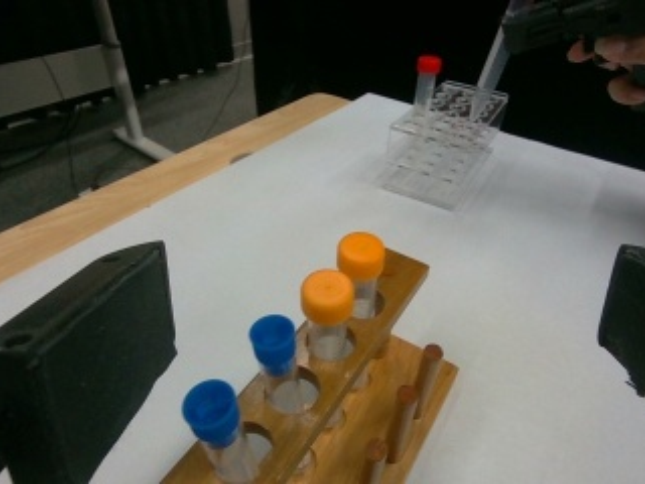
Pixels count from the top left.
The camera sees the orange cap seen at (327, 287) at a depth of 17 cm.
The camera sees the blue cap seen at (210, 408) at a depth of 13 cm.
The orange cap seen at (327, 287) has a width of 2 cm.
